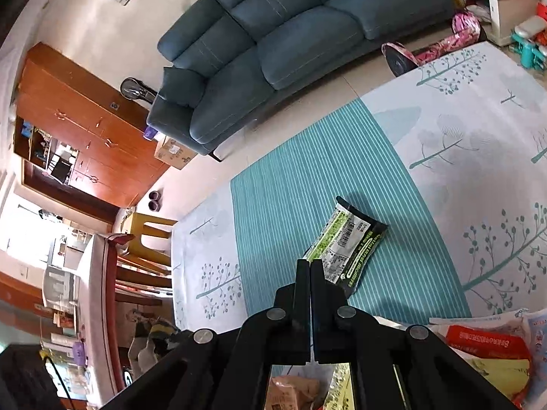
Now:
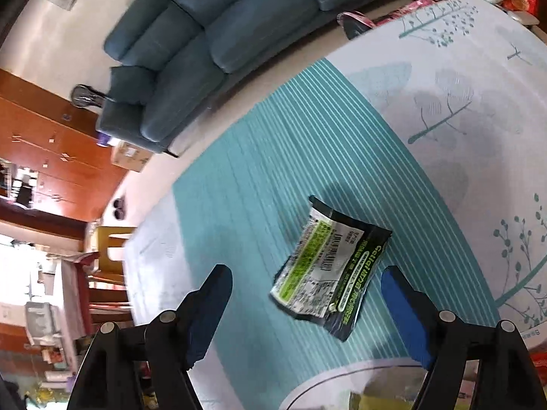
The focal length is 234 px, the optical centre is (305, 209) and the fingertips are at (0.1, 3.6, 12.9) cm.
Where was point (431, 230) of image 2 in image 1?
[418, 230]
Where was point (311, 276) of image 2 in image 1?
[331, 248]
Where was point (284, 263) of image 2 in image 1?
[313, 240]
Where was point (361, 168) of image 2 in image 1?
[374, 182]
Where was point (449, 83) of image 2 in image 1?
[446, 125]
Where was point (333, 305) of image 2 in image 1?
[343, 275]
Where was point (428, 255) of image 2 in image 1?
[413, 247]
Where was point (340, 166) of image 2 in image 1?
[361, 179]
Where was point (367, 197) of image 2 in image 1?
[376, 201]
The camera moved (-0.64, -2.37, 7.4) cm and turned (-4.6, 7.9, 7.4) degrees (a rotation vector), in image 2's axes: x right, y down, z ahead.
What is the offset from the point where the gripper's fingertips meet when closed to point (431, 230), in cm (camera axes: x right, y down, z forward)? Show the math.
In image 1: (418, 230)
Lens distortion: large, but it mostly cancels out here
Corrected for the turn = (418, 230) rotated by (4.6, -7.9, -7.4) degrees = (381, 199)
Disparity in x = 381 - 431 = -50 px
Pixels from centre = 381 - 305 = 76 px
Depth = (focal length * move right - pixels from centre * move ahead) / disparity = (234 * (-0.64) - 76 * 7.4) / (-50) = (-149.76 - 562.4) / (-50) = -712.16 / (-50) = 14.2 cm
Right of the camera ~ 8.6 cm
Down from the camera ~ 1.4 cm
Offset = (right, down, depth) - fingertips = (8.6, 1.4, 14.2) - (0.1, 3.6, 12.9) = (8.5, -2.2, 1.3) cm
Between the fingers? no
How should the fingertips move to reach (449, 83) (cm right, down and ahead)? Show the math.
In image 1: (446, 125)
Lens distortion: too large to triangulate
Depth by eye ~ 14.4 cm
Right of the camera ~ 11.8 cm
Down from the camera ~ -10.4 cm
Offset = (right, down, depth) - fingertips = (11.8, -10.4, 14.4) - (0.1, 3.6, 12.9) = (11.7, -14.0, 1.5) cm
Between the fingers? no
